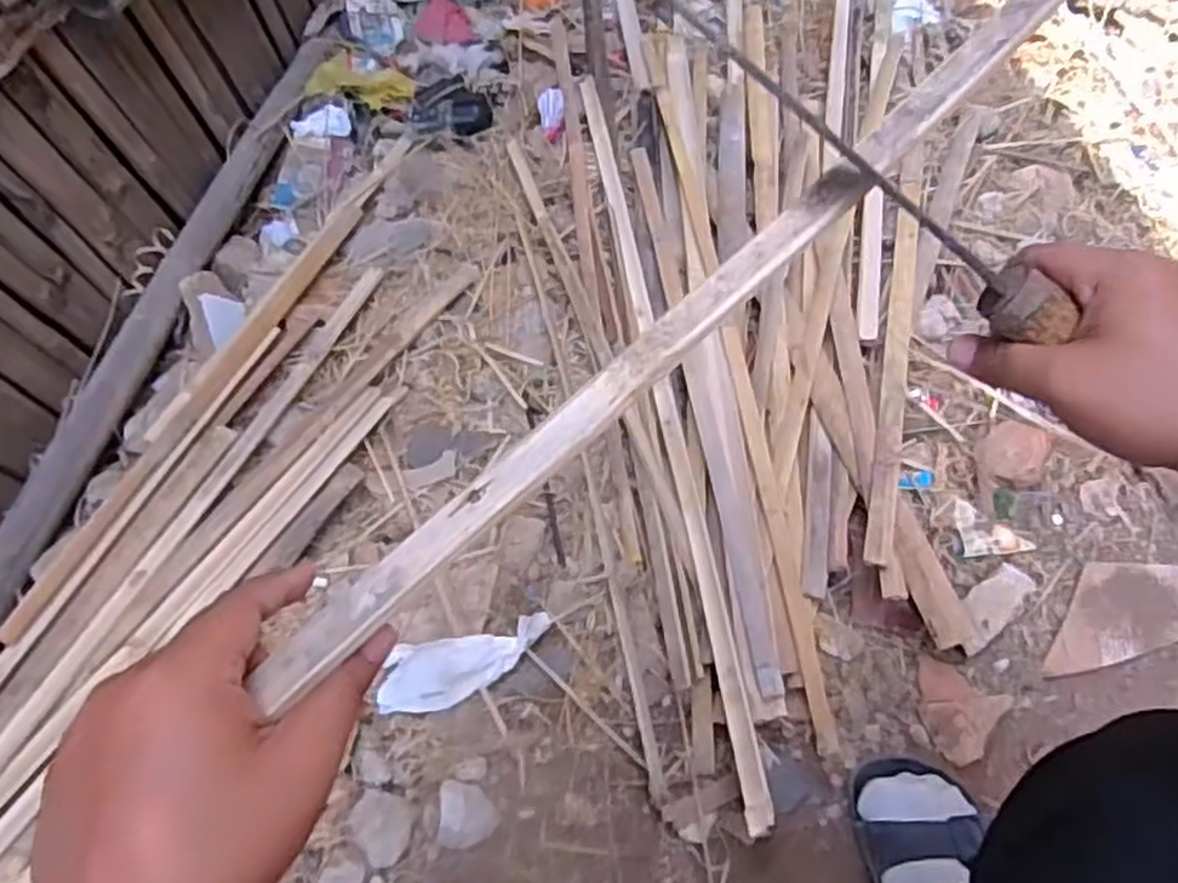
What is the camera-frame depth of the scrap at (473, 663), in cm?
76.8
